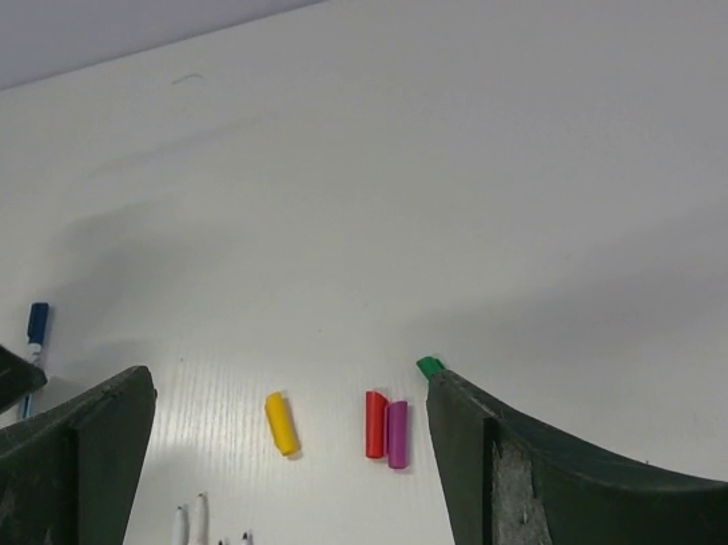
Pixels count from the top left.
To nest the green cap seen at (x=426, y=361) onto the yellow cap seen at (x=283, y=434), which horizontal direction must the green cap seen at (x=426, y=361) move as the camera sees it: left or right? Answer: left
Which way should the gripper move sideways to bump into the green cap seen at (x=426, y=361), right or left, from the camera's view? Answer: right
